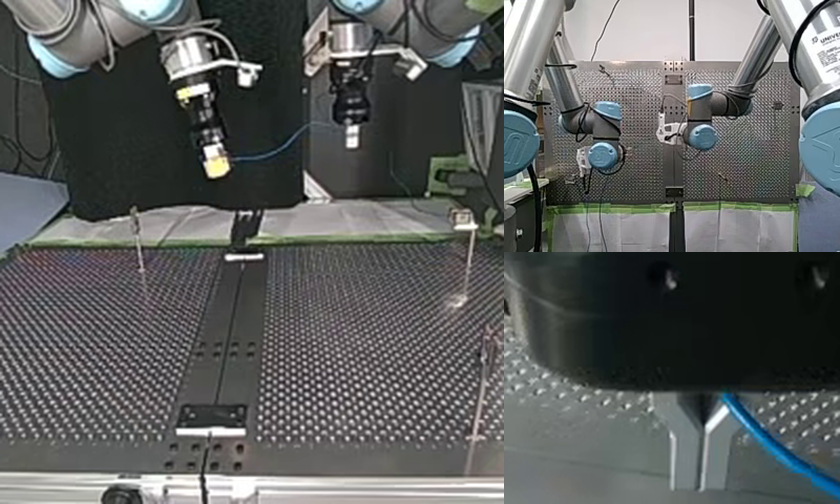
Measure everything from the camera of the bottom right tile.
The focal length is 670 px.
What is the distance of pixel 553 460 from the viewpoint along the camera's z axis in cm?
54.5

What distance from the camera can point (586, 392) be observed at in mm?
603

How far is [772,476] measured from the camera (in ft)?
1.843

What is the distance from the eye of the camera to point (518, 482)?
0.525 m

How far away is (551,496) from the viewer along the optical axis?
520 millimetres

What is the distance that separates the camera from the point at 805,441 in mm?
594

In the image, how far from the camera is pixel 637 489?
1.755 feet

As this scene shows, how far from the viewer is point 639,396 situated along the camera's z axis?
1.999ft

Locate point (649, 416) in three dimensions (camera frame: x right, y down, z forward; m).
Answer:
(-0.021, 0.034, 0.592)

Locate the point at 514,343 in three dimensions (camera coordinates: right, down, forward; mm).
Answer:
(-149, -32, 635)

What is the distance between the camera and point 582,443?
561 mm

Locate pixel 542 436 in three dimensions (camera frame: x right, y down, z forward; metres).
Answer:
(-0.109, 0.049, 0.561)
